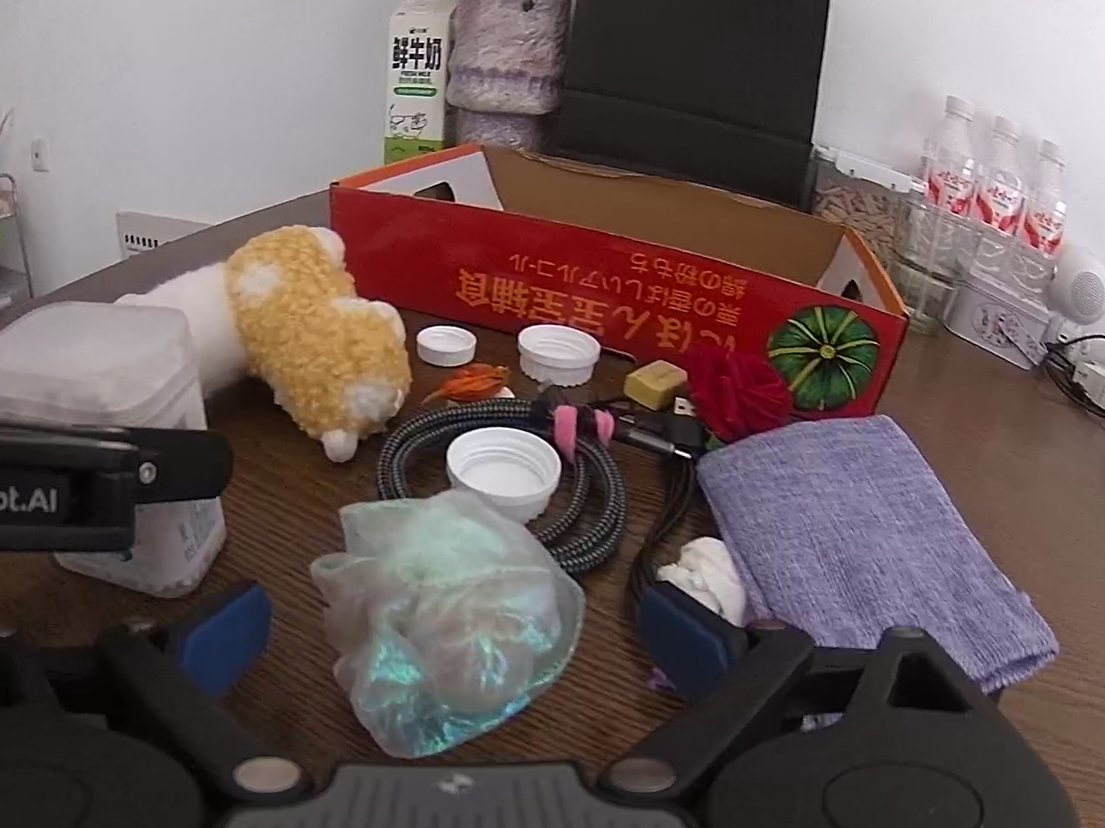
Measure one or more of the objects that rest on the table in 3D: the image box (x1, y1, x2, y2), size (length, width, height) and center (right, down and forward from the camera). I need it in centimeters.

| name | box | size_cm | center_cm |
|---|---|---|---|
| iridescent plastic bag | [311, 490, 584, 759] | [5.9, 4.5, 5.4] | [-2.4, 5.4, 14.7] |

